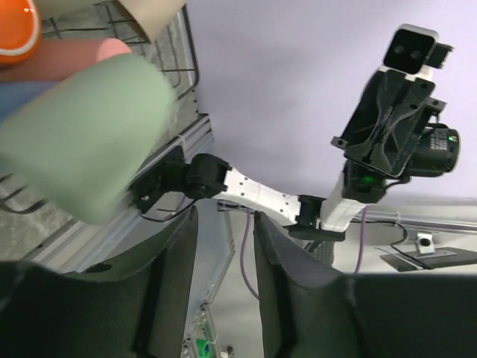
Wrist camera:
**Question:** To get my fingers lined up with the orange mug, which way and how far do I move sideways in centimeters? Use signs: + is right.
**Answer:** -17.9

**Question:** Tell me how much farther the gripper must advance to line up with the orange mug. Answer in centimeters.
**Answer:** 17.4

